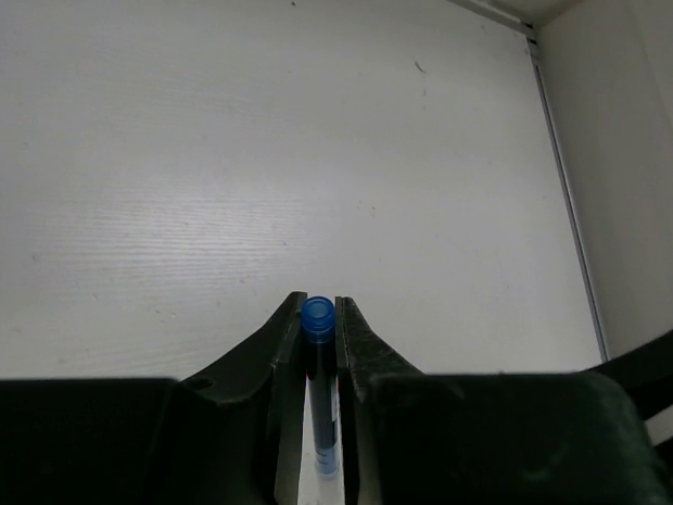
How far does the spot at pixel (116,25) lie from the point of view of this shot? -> 32.0 centimeters
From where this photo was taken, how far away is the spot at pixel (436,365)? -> 41.9 centimeters
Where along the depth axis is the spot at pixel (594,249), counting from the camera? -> 66.3 centimeters
